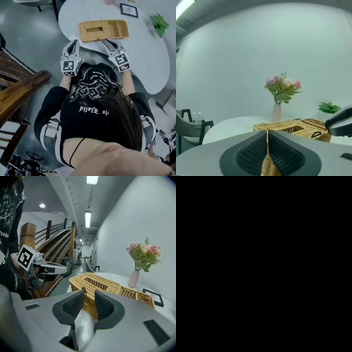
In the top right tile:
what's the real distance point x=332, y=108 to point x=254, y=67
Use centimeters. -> 80.2 cm
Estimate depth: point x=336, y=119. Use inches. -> 5.9 in
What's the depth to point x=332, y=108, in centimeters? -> 48.1 cm
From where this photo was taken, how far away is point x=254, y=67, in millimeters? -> 852 mm
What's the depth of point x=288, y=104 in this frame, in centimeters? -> 70.5 cm
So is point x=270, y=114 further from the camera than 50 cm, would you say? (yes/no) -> yes
